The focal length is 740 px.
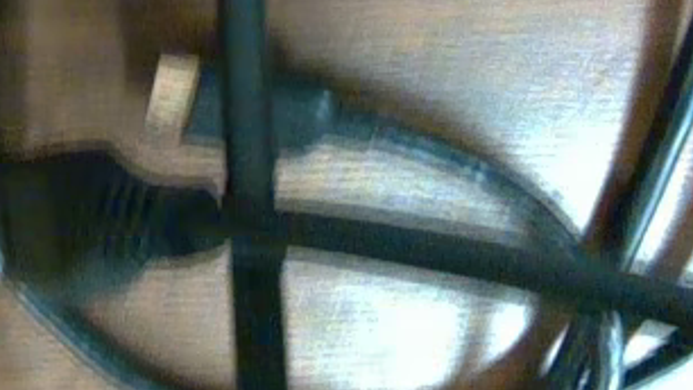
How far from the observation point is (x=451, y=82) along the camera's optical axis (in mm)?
126

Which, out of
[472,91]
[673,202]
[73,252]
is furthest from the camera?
[673,202]

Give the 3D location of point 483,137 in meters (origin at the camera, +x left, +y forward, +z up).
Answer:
(-0.023, 0.132, 0.010)

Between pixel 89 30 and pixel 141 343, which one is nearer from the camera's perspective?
pixel 89 30

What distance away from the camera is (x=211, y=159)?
0.395ft

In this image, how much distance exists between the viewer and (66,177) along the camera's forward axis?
99 mm

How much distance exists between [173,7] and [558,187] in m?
0.075

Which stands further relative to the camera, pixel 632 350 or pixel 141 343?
pixel 632 350

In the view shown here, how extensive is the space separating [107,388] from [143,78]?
0.196ft

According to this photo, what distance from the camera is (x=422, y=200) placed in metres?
0.133

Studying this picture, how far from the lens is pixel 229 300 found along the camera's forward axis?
4.96 inches

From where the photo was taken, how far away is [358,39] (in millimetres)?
118

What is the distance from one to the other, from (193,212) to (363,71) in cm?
3.7

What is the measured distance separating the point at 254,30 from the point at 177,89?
0.015 m

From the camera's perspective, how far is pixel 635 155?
14.1cm

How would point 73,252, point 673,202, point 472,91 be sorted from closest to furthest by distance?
point 73,252
point 472,91
point 673,202

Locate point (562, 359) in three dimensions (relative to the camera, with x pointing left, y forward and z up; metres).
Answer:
(-0.041, 0.153, -0.032)

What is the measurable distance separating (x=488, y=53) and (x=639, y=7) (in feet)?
0.086

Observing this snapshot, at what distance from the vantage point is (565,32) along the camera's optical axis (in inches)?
5.03

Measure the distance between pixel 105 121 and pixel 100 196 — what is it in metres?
0.019

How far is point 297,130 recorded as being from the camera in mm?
116

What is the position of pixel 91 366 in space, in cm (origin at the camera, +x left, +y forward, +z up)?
(4.6, 12.9, -3.1)

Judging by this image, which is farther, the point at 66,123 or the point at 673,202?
the point at 673,202
